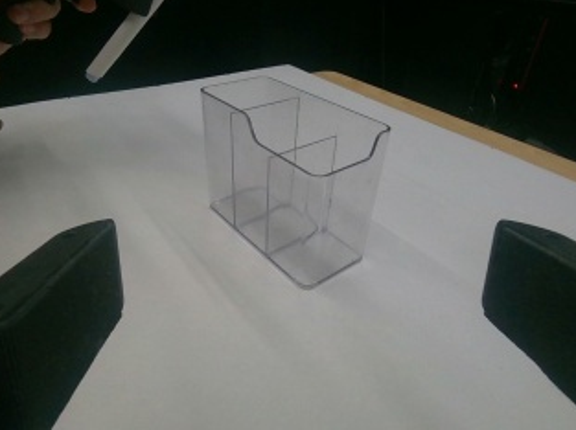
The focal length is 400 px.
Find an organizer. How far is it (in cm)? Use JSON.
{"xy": [284, 168], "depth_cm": 23.2}
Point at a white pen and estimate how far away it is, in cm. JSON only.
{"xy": [133, 22], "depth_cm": 30.4}
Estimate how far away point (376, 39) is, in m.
1.39
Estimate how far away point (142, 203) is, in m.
0.35
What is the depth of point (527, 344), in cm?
7.6
